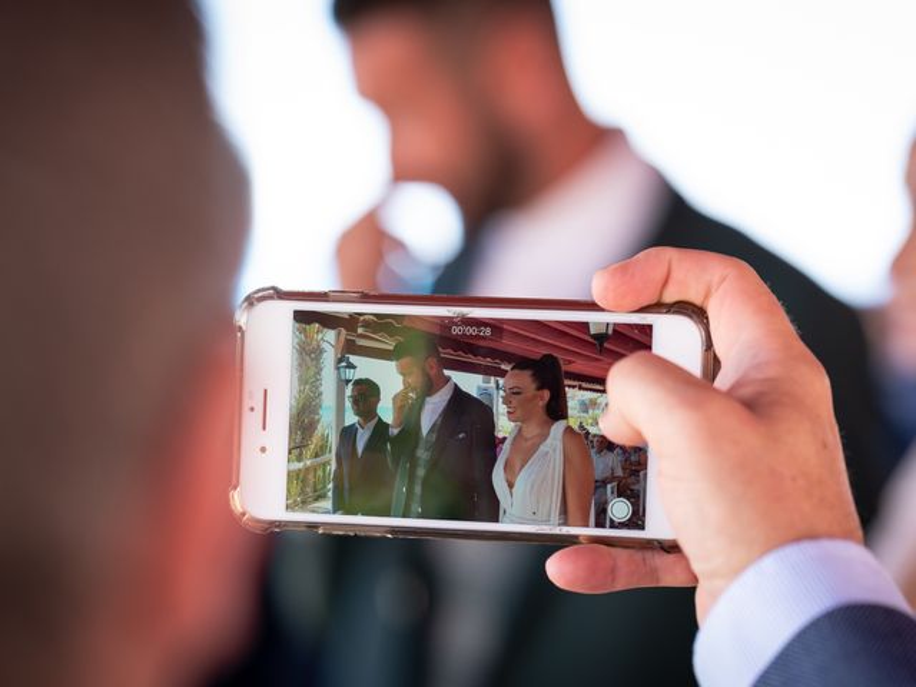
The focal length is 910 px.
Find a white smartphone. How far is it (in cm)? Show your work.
Position in the image: (447, 417)
Edge pixels: (241, 412), (709, 374)
Apparent size = sqrt((709 - 241)^2 + (412 - 374)^2) = 470 px
Actual size ≈ 14.2 cm
Depth = focal length * actual size / apparent size = 910 * 14.2 / 470 = 27.5 cm
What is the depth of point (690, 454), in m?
0.199
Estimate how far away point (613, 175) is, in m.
0.305
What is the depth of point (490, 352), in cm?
27.2
